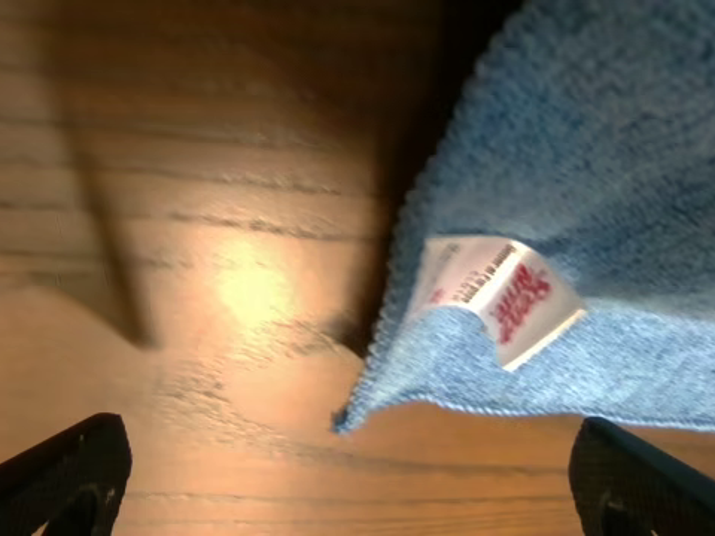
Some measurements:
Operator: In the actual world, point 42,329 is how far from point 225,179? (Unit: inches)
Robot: Point 42,329 and point 225,179 sit about 2.1 inches from each other.
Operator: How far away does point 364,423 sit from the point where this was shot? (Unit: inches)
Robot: Looking through the camera, point 364,423 is about 5.1 inches away.
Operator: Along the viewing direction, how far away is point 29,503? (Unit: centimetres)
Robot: From the viewpoint of this photo, point 29,503 is 6.6 centimetres away.
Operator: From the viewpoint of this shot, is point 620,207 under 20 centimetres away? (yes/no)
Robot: yes
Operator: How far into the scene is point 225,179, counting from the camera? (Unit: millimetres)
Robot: Point 225,179 appears at a camera distance of 91 millimetres.
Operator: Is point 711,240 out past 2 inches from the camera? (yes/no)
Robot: yes
